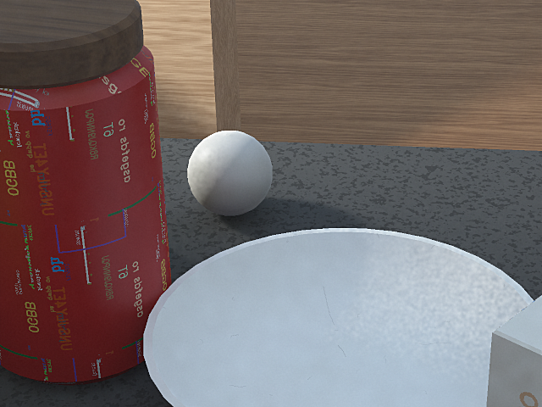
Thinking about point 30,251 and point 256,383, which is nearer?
point 30,251

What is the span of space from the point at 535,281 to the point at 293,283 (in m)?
0.10

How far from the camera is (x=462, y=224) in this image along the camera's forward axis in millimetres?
510

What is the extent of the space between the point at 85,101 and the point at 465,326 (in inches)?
6.34

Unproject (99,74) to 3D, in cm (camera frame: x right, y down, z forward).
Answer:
(-5.3, -4.0, 36.5)

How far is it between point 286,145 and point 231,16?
1.18m

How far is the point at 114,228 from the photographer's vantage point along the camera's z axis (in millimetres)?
388

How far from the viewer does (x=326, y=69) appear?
2.29m

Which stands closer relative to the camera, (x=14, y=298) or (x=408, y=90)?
(x=14, y=298)

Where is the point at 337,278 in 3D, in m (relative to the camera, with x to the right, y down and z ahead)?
(0.026, 0.029, 0.450)

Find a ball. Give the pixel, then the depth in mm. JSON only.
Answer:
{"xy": [229, 173], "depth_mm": 499}

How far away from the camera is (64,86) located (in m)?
0.36

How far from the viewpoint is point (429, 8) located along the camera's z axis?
2581mm

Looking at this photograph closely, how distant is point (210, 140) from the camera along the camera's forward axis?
50.8cm

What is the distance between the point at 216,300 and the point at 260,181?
87mm

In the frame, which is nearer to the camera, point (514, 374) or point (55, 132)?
point (514, 374)

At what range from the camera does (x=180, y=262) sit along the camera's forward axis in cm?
48.9

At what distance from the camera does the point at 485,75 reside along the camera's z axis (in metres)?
2.25
